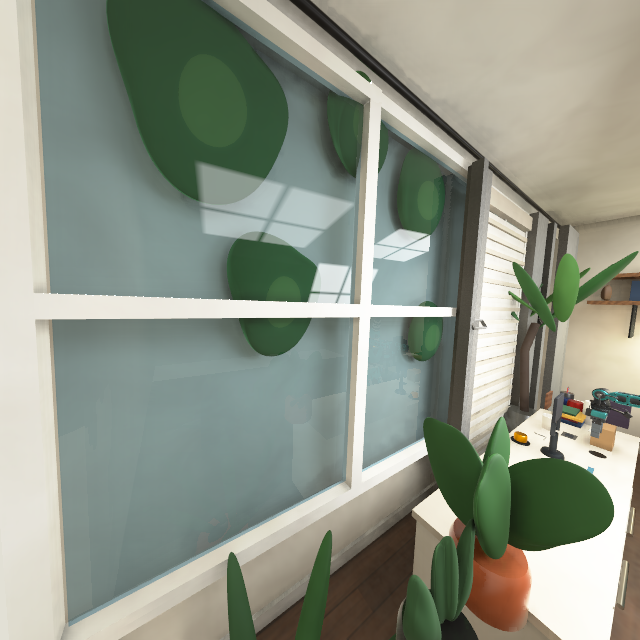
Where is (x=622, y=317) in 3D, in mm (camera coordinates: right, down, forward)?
(3557, -29, 2673)

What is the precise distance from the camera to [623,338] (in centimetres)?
266.9

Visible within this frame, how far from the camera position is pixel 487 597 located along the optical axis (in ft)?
1.99

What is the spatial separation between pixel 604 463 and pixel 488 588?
138.1 cm

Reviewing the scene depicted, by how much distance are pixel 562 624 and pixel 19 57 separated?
1911 mm

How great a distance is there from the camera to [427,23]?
0.90 m

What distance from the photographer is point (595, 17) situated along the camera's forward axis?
864mm

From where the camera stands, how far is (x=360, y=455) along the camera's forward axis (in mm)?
1164

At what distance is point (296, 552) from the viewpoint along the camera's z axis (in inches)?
47.27

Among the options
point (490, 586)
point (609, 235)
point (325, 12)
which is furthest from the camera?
point (609, 235)

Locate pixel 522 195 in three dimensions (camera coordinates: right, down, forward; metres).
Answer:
(1.816, -1.116, 2.038)

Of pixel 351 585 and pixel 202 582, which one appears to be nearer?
pixel 202 582

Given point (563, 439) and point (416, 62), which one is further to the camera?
point (563, 439)

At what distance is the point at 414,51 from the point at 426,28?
86 millimetres

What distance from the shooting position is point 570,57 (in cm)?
100.3

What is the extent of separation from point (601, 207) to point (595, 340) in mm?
1580

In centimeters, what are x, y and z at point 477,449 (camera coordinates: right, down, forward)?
(134.2, 110.3, 193.6)

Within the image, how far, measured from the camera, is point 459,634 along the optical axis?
0.50 meters

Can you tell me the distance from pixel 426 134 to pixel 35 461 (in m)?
1.97

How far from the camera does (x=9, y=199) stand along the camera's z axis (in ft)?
1.59

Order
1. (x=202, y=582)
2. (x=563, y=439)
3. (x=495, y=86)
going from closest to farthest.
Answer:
1. (x=202, y=582)
2. (x=495, y=86)
3. (x=563, y=439)

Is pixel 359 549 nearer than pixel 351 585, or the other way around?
pixel 351 585

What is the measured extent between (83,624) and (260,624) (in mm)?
842
